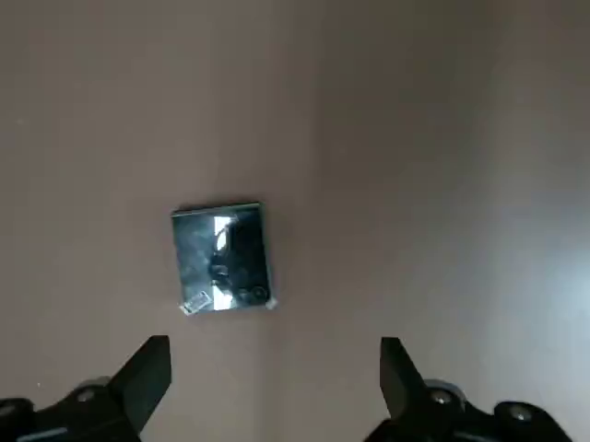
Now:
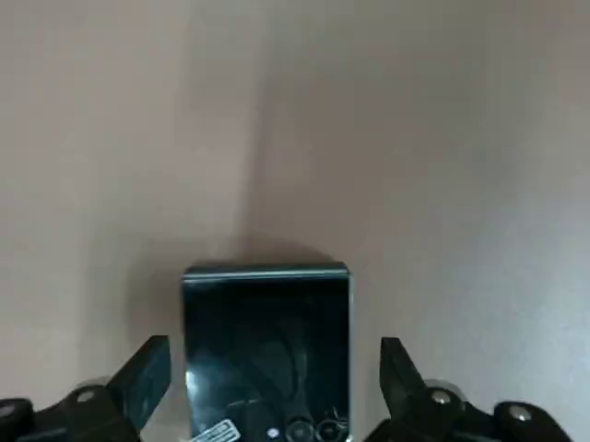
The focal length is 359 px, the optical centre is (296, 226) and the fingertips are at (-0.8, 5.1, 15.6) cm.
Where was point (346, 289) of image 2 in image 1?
[258, 213]
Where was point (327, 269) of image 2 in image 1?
[249, 203]
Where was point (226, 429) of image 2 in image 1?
[203, 296]
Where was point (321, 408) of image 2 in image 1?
[252, 281]
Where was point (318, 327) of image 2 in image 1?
[247, 236]
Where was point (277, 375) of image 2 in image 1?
[228, 265]
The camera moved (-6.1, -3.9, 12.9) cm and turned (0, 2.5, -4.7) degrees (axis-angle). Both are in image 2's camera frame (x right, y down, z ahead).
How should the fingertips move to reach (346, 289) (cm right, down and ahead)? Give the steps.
Same point in image 1: (258, 213)
Lens distortion: small
Without the rotation = (258, 213) rotated by (0, -2.5, 4.7) degrees = (243, 209)
Shift in x = 243 - 346 = -103 px
Pixels from centre = 243 - 296 = -53 px
Depth = (focal length · move right - pixels from centre · move ahead) / shift = (359 · (-6.1) - (-53) · 12.9) / (-103) = (-2189.9 - (-683.7)) / (-103) = -1506.2 / (-103) = 14.6 cm
Right of the camera = (x - centre x) · depth / focal length = (346 - 296) · 14.6 / 359 = 2.0 cm
Down from the camera = (y - centre y) · depth / focal length = (289 - 226) · 14.6 / 359 = 2.6 cm
From the fingertips = (right, down, depth) - fingertips = (2.0, 2.6, 14.6) - (-0.8, 5.1, 15.6) = (2.8, -2.5, -1.0) cm
Between the fingers? no
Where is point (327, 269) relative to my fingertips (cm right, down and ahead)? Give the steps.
Same point in image 1: (249, 203)
Lens distortion: small
Without the rotation = (249, 203) rotated by (0, -2.5, 4.7) degrees = (235, 198)
Shift in x = 235 - 327 = -92 px
Pixels from centre = 235 - 296 = -61 px
Depth = (focal length · move right - pixels from centre · move ahead) / shift = (359 · (-6.1) - (-61) · 12.9) / (-92) = (-2189.9 - (-786.9)) / (-92) = -1403 / (-92) = 15.2 cm
Right of the camera = (x - centre x) · depth / focal length = (327 - 296) · 15.2 / 359 = 1.3 cm
Down from the camera = (y - centre y) · depth / focal length = (269 - 226) · 15.2 / 359 = 1.8 cm
From the fingertips = (right, down, depth) - fingertips = (1.3, 1.8, 15.2) - (-0.8, 5.1, 15.6) = (2.1, -3.3, -0.4) cm
Between the fingers? no
